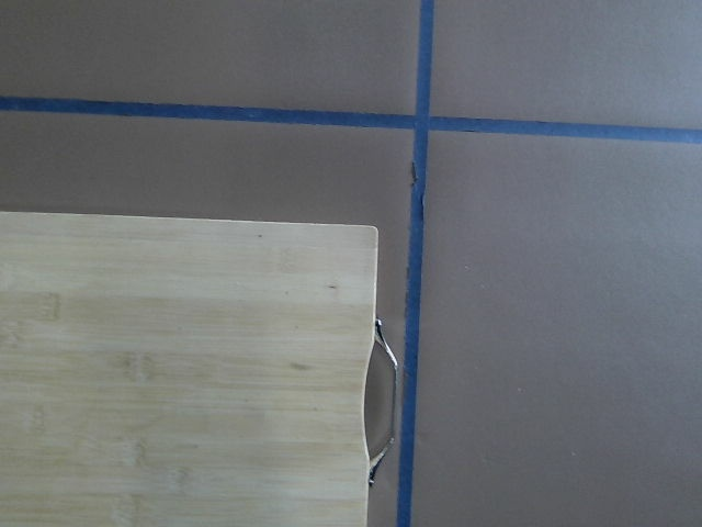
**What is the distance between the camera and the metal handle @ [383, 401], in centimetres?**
36.6 cm or so.

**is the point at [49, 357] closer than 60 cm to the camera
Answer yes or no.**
Yes.

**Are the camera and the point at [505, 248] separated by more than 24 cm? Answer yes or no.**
Yes.

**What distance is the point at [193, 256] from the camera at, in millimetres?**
Close to 353 mm.

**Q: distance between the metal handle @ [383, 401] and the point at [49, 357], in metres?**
The distance is about 0.231 m.

